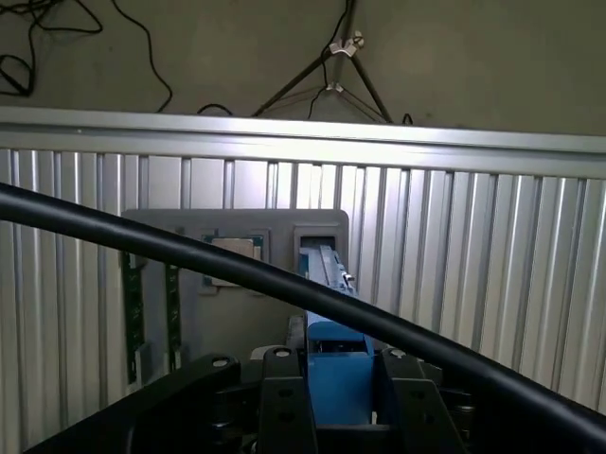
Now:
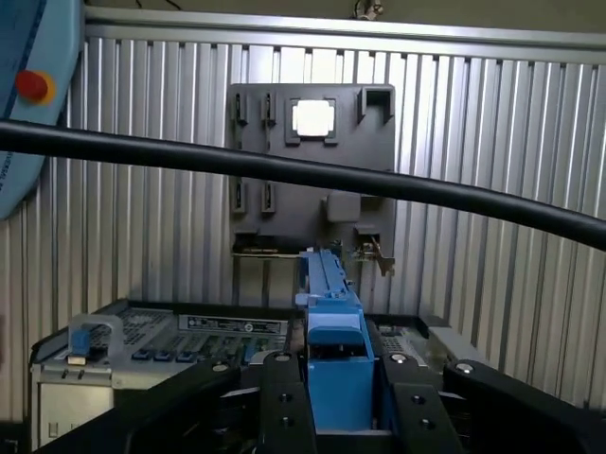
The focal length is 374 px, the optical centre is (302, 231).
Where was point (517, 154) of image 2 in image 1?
[516, 300]
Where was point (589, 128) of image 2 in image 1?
out of view
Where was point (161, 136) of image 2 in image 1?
[37, 274]
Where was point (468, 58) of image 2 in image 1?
[450, 171]
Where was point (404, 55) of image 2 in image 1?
[362, 166]
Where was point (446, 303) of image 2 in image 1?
out of view
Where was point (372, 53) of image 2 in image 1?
[318, 164]
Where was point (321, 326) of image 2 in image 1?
moved
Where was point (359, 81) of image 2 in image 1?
[299, 205]
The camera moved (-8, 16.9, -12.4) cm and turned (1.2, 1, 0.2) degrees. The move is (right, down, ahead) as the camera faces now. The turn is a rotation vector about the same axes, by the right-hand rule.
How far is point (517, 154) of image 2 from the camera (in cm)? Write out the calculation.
Same point in image 1: (516, 300)
Lens distortion: small
With the camera's turn undone = (516, 300) rotated by (-1.2, -1, -0.2) degrees = (509, 307)
Shift in y = 307 - 154 = 153 px
Pixels from centre = 307 - 231 = 76 px
Depth = (focal length × move down - pixels from centre × move ahead) / shift = (374 × 16.9 - 76 × (-12.4)) / 153 = (6320.6 - (-942.4)) / 153 = 7263 / 153 = 47.5 cm
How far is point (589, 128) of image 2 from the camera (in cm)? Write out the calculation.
Same point in image 1: out of view, so can't triangulate
Estimated depth ≈ 46.9 cm
